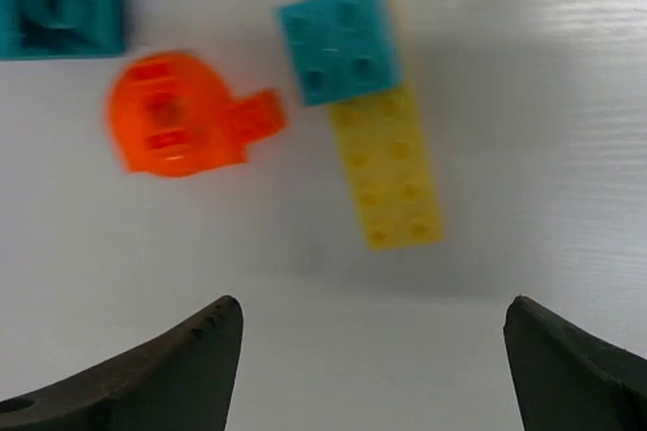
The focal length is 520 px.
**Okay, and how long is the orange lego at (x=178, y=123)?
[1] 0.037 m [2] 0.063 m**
2

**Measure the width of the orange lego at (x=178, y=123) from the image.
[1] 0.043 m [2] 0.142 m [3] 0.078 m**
1

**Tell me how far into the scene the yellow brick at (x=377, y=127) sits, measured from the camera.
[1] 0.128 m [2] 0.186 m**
2

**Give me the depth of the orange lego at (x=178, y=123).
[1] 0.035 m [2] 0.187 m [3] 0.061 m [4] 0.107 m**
2

